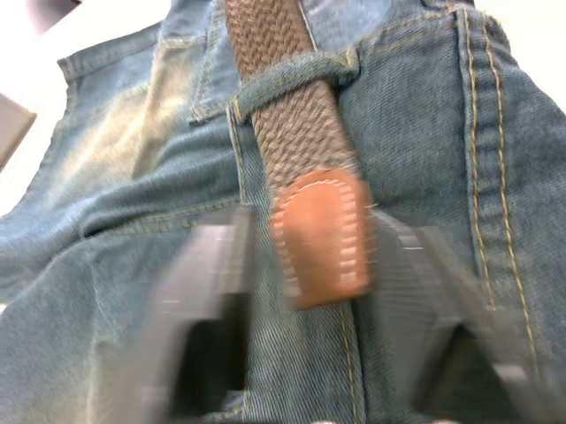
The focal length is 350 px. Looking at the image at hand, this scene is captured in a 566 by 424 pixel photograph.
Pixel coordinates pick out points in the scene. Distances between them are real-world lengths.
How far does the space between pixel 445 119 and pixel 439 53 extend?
0.083 ft

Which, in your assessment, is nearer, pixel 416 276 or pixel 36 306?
pixel 416 276

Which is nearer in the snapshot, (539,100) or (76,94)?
(539,100)

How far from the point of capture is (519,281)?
0.285ft

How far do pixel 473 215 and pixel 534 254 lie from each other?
0.017 m

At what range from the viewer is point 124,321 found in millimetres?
141

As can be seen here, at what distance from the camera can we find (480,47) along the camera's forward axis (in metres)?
0.111

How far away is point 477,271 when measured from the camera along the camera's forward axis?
93mm

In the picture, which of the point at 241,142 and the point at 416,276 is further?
the point at 241,142

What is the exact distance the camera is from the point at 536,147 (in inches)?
3.78

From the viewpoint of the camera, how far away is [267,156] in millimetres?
119

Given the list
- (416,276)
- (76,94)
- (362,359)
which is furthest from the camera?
(76,94)

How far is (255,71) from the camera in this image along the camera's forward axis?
0.140 m

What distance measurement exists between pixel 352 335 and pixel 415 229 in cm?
3.6

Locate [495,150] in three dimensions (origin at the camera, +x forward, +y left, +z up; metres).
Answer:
(0.100, -0.061, 0.018)

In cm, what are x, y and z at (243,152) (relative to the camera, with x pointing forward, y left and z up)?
(14.5, 1.6, 2.5)

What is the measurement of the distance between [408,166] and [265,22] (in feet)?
0.290

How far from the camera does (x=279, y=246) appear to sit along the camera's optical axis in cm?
9.7

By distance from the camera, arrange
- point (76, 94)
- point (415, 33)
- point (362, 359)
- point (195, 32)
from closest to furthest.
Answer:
point (362, 359) < point (415, 33) < point (195, 32) < point (76, 94)

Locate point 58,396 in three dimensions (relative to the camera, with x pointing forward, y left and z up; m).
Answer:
(0.144, 0.093, -0.077)

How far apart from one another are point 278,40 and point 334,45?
24 millimetres

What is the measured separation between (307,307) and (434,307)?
0.039m

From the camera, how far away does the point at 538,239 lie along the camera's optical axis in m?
0.088
